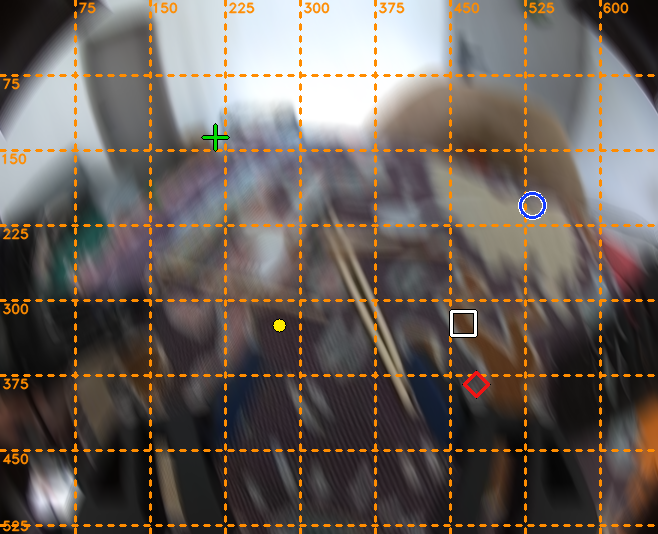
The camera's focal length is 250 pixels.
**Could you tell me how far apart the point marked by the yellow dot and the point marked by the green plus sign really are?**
265.5 centimetres.

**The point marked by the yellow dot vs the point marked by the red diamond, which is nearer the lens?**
The point marked by the red diamond.

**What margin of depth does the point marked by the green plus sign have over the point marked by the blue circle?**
176.8 centimetres.

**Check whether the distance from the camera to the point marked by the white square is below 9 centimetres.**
No.

